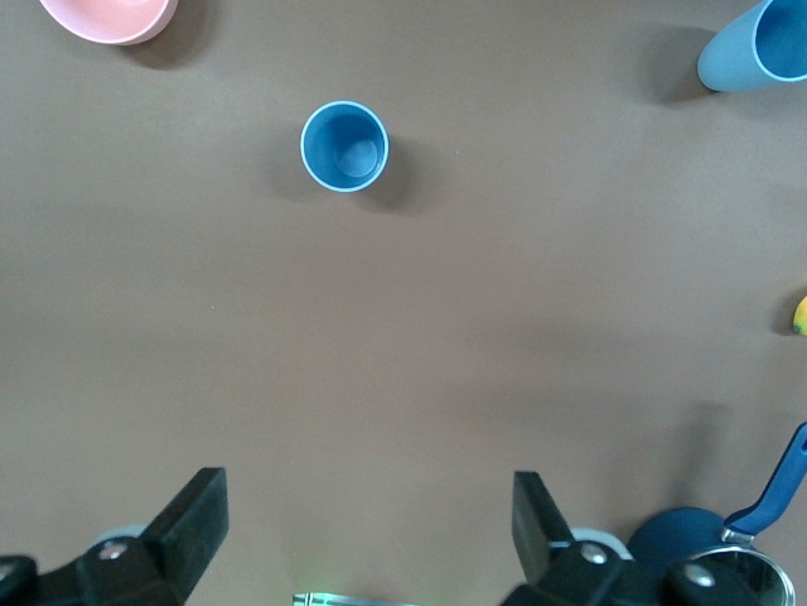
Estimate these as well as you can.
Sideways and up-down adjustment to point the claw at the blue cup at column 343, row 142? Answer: 0.055m left and 0.194m up
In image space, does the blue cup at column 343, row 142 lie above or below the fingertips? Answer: above
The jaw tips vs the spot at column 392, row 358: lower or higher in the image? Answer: lower
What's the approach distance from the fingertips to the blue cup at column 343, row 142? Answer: 0.394m
